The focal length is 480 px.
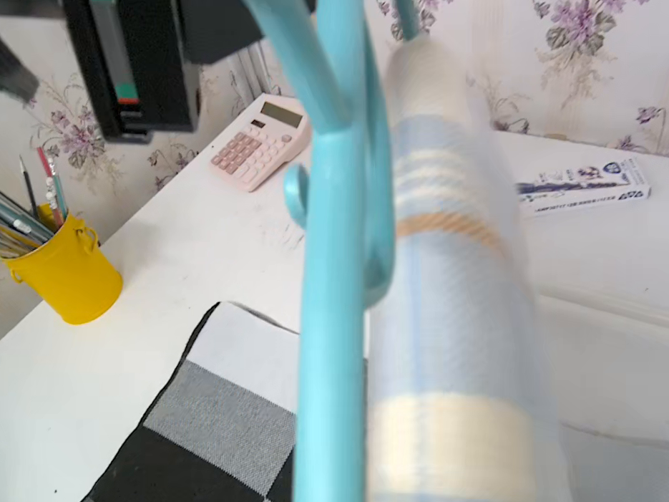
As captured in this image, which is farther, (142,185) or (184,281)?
(142,185)

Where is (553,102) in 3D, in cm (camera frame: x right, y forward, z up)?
(26.6, 63.5, 16.4)

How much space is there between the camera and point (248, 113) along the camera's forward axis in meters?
0.840

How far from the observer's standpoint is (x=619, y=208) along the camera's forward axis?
1.712ft

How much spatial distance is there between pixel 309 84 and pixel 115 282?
611mm

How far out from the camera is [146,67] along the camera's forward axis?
12.7 cm

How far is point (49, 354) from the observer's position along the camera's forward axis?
574mm

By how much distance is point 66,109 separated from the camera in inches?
27.17

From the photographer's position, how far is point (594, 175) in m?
0.543

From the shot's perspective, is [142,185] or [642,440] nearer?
[642,440]

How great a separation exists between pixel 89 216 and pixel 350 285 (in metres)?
0.774

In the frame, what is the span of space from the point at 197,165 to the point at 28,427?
0.443 m

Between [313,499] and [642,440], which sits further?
[642,440]

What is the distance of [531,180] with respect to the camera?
563 millimetres

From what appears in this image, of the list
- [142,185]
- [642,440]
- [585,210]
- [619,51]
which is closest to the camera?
[642,440]

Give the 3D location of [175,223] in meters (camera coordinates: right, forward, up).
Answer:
(-0.232, 0.697, 0.035)

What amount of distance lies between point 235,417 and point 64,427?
20.7 cm

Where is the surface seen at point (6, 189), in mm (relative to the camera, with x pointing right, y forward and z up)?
(-446, 644, 75)

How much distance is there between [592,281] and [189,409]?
0.405 meters

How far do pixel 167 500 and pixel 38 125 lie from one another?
1.702ft

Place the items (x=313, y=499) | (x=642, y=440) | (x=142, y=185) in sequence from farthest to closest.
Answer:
1. (x=142, y=185)
2. (x=642, y=440)
3. (x=313, y=499)

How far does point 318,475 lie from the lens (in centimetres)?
6.3

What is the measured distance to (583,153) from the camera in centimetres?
58.7
